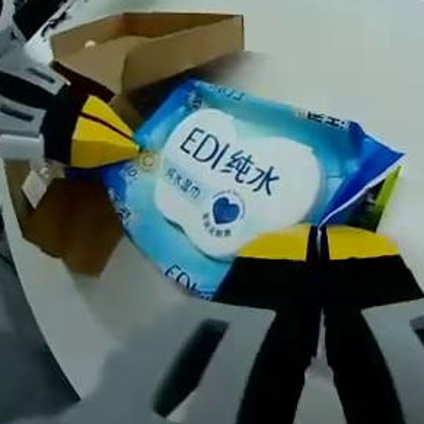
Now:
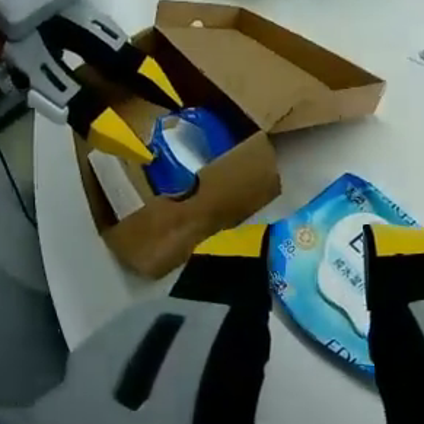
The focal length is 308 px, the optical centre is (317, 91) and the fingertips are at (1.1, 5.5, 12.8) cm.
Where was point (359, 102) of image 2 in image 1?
[211, 40]
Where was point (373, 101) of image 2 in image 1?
[236, 38]
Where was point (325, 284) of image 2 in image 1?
[161, 200]
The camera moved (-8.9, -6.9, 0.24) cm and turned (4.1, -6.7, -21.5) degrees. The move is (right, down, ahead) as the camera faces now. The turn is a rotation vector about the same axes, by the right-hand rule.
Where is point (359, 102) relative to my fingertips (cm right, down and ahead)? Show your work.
Match in image 1: (211, 40)
Lens distortion: small
With the camera's turn undone = (211, 40) rotated by (-4.1, 6.7, 21.5) degrees = (271, 36)
Shift in x = 271 - 359 = -88 px
Pixels from centre = 271 - 317 = -46 px
Depth = (focal length * move right - pixels from centre * move ahead) / shift = (308 * (-8.9) - (-46) * 0.24) / (-88) = (-2741.2 - (-11.04)) / (-88) = -2730.16 / (-88) = 31.0 cm
Right of the camera = (x - centre x) * depth / focal length = (359 - 317) * 31.0 / 308 = 4.2 cm
Down from the camera = (y - centre y) * depth / focal length = (102 - 91) * 31.0 / 308 = 1.1 cm
From the fingertips = (right, down, depth) - fingertips = (4.2, 1.1, 31.0) - (1.1, 5.5, 12.8) = (3.1, -4.4, 18.2) cm
Between the fingers? no
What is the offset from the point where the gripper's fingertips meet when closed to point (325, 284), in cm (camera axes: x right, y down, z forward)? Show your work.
Match in image 1: (161, 200)
Lens distortion: too large to triangulate
Depth ~ 18.1 cm
Right of the camera ~ 0.6 cm
Down from the camera ~ 13.3 cm
From the fingertips = (right, down, depth) - fingertips = (0.6, 13.3, 18.1) - (1.1, 5.5, 12.8) = (-0.5, 7.8, 5.3) cm
Between the fingers? no
